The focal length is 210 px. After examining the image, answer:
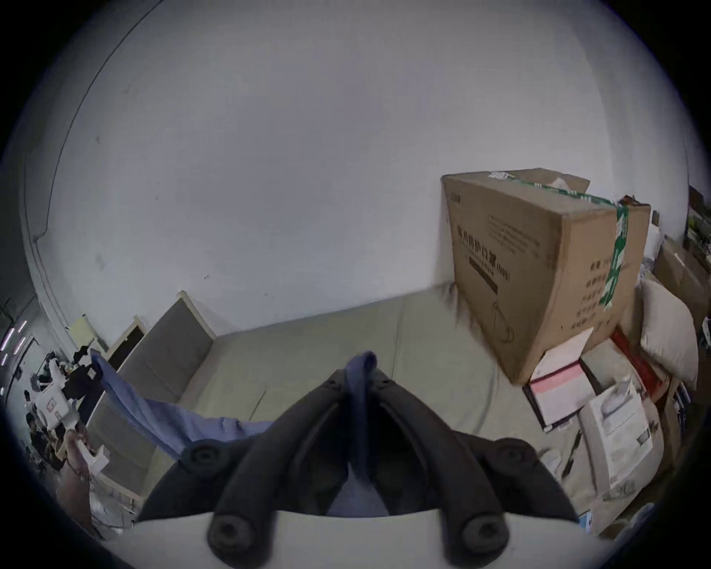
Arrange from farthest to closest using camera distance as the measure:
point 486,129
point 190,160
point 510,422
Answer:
point 190,160 → point 486,129 → point 510,422

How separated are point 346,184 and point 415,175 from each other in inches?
10.85

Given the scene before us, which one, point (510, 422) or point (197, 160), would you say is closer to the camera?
point (510, 422)

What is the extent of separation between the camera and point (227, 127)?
0.61 meters

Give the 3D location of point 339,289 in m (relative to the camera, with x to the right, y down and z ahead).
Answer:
(-0.076, 0.021, 1.002)

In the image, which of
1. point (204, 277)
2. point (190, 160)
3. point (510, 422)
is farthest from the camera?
point (204, 277)

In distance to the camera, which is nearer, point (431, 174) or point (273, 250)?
point (431, 174)

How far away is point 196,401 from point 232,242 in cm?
80.7

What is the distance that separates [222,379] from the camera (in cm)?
82.8

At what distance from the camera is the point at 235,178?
28.77 inches

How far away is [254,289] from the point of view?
101.6 centimetres

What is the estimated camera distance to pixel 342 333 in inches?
35.10

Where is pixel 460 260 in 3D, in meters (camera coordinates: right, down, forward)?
(0.444, -0.101, 0.819)

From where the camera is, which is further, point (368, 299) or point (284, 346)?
point (368, 299)

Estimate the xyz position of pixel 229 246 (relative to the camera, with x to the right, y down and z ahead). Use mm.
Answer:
(-614, -186, 895)

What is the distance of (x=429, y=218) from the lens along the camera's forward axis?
0.82 m

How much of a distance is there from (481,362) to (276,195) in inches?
38.50

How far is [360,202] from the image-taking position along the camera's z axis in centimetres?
79.4

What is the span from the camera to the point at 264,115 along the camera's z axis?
598 millimetres

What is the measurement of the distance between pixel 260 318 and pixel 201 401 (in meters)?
0.57

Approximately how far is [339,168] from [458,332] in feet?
2.49

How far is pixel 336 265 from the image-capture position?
94.1 centimetres

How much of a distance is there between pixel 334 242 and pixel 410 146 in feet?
1.65
